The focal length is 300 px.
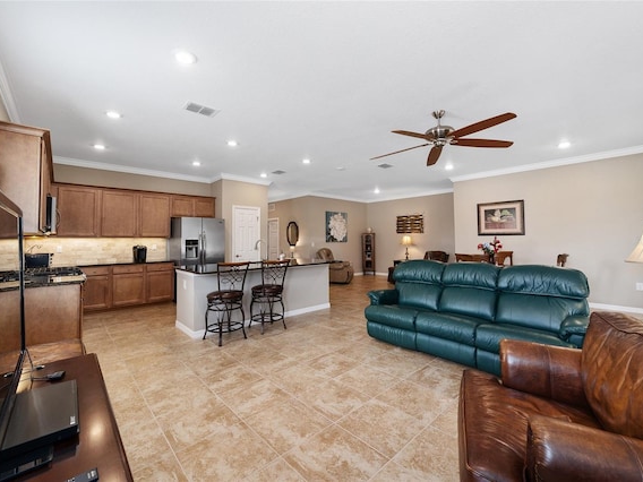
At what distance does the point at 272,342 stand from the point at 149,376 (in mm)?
1409

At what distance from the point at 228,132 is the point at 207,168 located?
6.79 feet

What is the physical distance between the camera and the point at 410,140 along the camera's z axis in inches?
175

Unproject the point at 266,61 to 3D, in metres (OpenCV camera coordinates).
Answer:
(-0.48, -1.53, 2.52)

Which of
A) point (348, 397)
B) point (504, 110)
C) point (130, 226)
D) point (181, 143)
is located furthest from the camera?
point (130, 226)

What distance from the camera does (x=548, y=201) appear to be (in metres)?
5.87

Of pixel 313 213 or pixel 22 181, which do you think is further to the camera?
pixel 313 213

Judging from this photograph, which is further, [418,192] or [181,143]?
[418,192]

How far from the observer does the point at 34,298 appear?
9.07ft

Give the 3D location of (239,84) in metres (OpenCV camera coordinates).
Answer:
(-0.80, -1.52, 2.86)

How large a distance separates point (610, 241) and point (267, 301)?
5.94 metres

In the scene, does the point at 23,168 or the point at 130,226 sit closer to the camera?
the point at 23,168

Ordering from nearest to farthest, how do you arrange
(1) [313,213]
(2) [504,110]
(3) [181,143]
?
(2) [504,110], (3) [181,143], (1) [313,213]

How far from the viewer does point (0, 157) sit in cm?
249

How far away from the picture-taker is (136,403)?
7.83 feet

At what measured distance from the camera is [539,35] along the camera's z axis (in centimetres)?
227

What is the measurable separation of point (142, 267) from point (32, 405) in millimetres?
5281

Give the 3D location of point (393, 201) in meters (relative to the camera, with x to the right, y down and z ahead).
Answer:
(2.46, -1.35, 10.32)

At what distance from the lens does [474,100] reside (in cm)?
324

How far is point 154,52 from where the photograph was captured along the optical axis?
7.75ft

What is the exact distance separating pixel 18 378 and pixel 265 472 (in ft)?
4.29

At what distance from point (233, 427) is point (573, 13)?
3.72m

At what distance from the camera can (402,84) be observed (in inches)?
115
